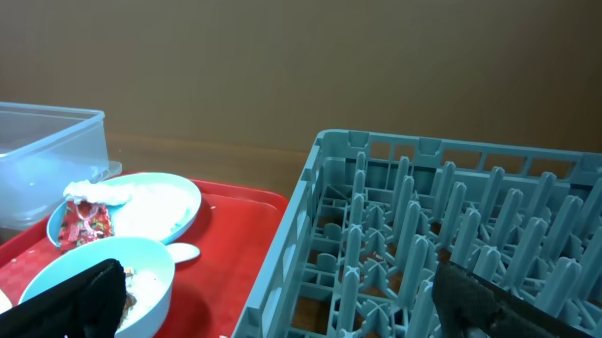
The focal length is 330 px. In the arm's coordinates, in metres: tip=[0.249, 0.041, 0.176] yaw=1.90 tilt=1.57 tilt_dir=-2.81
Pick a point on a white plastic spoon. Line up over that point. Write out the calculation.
White plastic spoon: at (183, 251)
Where the gripper would land: below the picture
Error right in the picture ≈ -0.106 m
Error up in the picture ≈ 0.210 m
Picture right, in the arm's axes = (cos(yaw), sin(yaw)) = (cos(1.90), sin(1.90)) = (-0.323, 0.946)
Picture up, in the arm's axes = (-sin(yaw), cos(yaw)) = (-0.946, -0.323)
Move = error right × picture right + error up × picture up = -0.106 × (-0.323, 0.946) + 0.210 × (-0.946, -0.323) = (-0.164, -0.168) m
New position = tip + move = (0.249, 0.041) + (-0.164, -0.168) = (0.085, -0.127) m
Length of the move = √((-0.164)² + (-0.168)²) = 0.235 m
Lined up already (within 0.02 m)? 0.235 ≥ 0.02, so no
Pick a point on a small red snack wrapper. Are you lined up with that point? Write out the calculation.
Small red snack wrapper: at (87, 227)
Where the gripper would land: below the picture
Error right in the picture ≈ -0.224 m
Error up in the picture ≈ 0.234 m
Picture right, in the arm's axes = (cos(yaw), sin(yaw)) = (cos(1.90), sin(1.90)) = (-0.323, 0.946)
Picture up, in the arm's axes = (-sin(yaw), cos(yaw)) = (-0.946, -0.323)
Move = error right × picture right + error up × picture up = -0.224 × (-0.323, 0.946) + 0.234 × (-0.946, -0.323) = (-0.149, -0.287) m
New position = tip + move = (0.249, 0.041) + (-0.149, -0.287) = (0.100, -0.246) m
Length of the move = √((-0.149)² + (-0.287)²) = 0.323 m
Lined up (within 0.02 m)? 0.323 ≥ 0.02, so no
